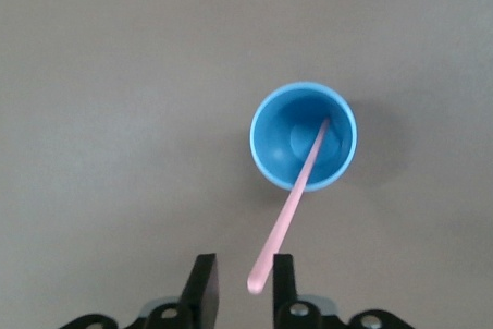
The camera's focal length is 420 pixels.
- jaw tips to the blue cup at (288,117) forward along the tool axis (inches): 8.3
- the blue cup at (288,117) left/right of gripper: right
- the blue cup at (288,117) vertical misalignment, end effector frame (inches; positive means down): -1.6
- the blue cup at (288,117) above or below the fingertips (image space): above
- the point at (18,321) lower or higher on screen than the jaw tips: lower
